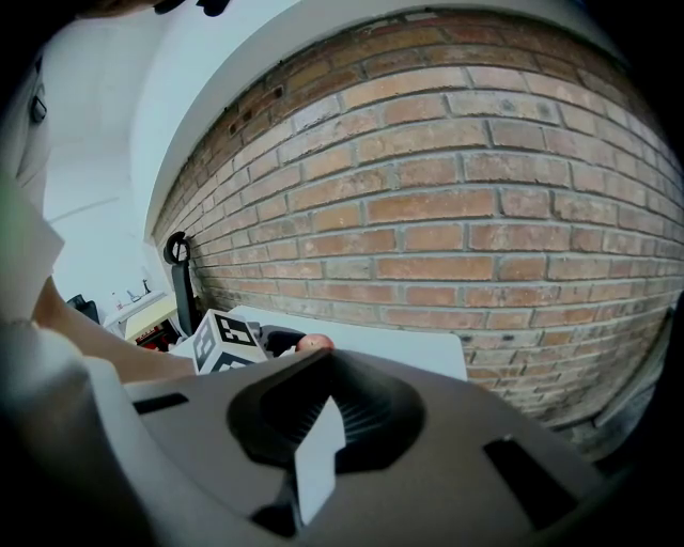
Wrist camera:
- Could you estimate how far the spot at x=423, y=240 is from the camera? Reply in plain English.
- Its depth is about 10.6 inches.
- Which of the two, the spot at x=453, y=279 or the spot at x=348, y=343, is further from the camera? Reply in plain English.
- Probably the spot at x=348, y=343.
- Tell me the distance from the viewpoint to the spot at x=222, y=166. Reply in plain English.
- About 15.6 inches from the camera.
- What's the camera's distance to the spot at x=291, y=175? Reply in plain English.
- Around 12.8 inches.
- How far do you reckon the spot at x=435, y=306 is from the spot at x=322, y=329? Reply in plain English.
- The distance is about 11.1 inches.
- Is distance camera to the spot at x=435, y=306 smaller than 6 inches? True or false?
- false
